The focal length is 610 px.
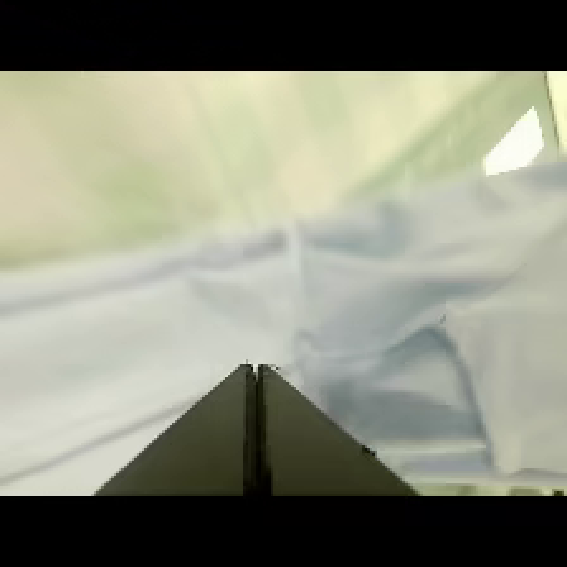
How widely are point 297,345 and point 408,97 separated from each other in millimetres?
189

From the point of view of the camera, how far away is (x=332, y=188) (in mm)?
364

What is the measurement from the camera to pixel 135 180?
10.51 inches

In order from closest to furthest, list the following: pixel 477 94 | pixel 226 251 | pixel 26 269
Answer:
1. pixel 26 269
2. pixel 226 251
3. pixel 477 94

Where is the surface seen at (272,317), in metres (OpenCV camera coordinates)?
(0.005, 0.014, 0.340)

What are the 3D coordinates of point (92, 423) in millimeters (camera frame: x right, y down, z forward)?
(-76, 58, 269)

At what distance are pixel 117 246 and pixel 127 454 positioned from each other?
3.83 inches

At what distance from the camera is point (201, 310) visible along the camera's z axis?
30.4 cm

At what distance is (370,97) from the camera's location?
0.38 m

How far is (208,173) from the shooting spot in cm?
29.5

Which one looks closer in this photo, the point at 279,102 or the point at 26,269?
the point at 26,269

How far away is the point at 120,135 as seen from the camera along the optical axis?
0.846 ft

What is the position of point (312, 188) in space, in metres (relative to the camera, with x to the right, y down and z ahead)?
(0.028, -0.061, 0.352)

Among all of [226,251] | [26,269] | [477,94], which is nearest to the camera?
[26,269]

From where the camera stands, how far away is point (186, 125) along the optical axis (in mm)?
281

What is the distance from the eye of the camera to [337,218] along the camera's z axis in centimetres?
37.0

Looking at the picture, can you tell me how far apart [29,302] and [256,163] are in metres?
0.14

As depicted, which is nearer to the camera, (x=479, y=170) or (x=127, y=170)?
(x=127, y=170)

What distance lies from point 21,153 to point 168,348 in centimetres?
11.1

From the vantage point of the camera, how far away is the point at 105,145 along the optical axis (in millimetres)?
254

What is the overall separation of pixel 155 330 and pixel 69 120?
0.330ft

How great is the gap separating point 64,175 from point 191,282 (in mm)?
81
